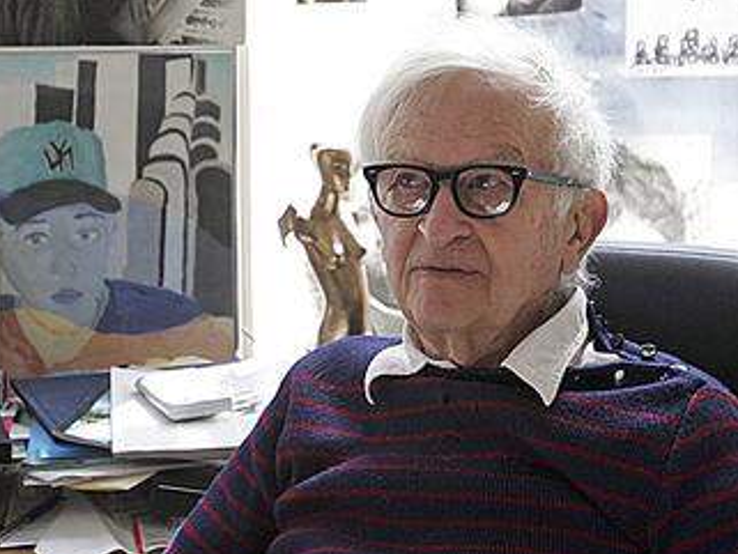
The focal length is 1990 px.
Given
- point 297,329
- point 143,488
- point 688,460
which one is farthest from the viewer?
point 297,329

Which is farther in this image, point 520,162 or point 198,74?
point 198,74

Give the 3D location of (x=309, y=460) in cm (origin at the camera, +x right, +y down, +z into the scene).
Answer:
(-5, 16, 179)

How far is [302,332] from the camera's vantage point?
2.63 m

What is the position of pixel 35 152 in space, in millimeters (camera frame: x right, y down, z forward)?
(-410, -153, 2440)

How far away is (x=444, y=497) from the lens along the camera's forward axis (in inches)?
66.1

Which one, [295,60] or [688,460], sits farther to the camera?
[295,60]

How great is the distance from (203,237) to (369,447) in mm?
760

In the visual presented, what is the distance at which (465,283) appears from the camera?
1.70 metres

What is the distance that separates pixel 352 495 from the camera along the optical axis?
5.67 ft

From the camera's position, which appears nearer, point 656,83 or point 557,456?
point 557,456

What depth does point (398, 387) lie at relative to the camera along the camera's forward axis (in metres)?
1.77

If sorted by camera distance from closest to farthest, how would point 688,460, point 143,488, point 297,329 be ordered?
point 688,460 → point 143,488 → point 297,329

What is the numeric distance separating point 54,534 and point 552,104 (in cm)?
76

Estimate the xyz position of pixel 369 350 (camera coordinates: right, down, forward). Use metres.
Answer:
(0.00, 0.07, 1.85)

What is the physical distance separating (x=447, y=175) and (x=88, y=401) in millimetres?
733

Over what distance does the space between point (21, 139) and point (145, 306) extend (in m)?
0.26

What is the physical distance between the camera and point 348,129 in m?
2.61

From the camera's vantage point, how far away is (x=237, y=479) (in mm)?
1834

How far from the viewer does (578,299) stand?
1.75m

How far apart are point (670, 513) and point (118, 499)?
80 centimetres

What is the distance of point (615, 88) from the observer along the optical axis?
2602 millimetres

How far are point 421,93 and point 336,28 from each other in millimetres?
885
